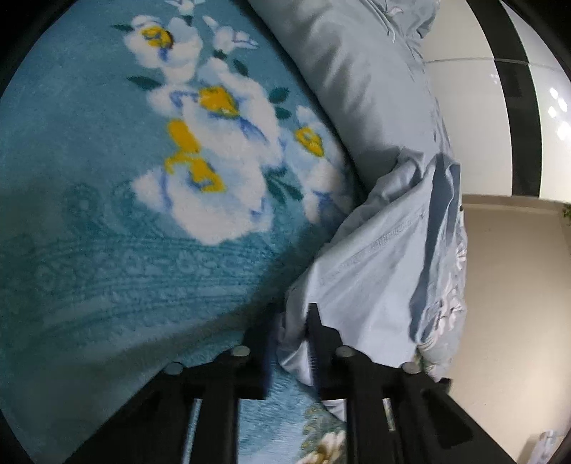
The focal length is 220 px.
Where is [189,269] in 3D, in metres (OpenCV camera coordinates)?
(-0.046, 0.009, 0.097)

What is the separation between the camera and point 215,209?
0.105 m

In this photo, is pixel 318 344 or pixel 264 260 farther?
pixel 264 260

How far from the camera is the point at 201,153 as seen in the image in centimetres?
9.7

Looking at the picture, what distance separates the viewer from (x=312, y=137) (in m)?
0.150

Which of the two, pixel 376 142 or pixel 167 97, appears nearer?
pixel 167 97

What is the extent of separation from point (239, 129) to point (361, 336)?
18.1cm

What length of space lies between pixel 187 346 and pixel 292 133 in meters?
0.146

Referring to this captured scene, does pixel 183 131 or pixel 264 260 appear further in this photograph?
pixel 264 260

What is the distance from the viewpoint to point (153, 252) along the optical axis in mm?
84

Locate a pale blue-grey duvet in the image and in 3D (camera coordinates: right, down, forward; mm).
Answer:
(357,82), at (54, -130, 127)

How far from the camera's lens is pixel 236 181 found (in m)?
0.112

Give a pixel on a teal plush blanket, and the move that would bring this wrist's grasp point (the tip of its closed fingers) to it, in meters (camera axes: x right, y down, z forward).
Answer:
(107, 221), offset (-0.075, -0.047, -0.062)

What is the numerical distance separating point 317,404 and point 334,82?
281 millimetres

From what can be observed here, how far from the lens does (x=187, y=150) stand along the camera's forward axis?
0.300ft

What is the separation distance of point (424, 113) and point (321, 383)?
0.521 meters

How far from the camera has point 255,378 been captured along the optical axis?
70 millimetres

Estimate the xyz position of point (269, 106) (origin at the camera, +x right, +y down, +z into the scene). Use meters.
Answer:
(-0.012, -0.095, 0.123)

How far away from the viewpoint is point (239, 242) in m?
0.115
